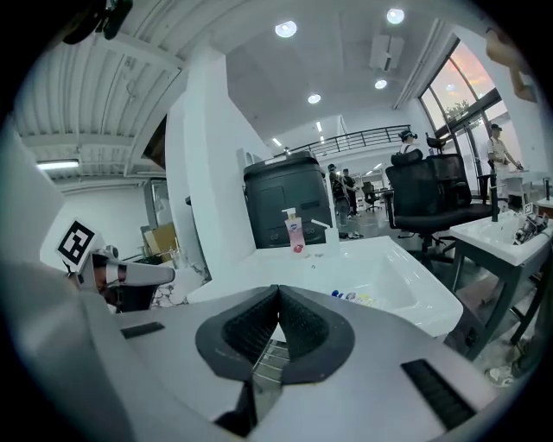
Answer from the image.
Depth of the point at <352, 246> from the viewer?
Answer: It's about 0.53 meters away.
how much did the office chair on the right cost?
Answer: can't tell from a photo
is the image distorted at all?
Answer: yes, strong fisheye with dark corners
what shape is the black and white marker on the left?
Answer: square, tilted
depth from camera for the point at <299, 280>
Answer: Depth: 0.52 meters.
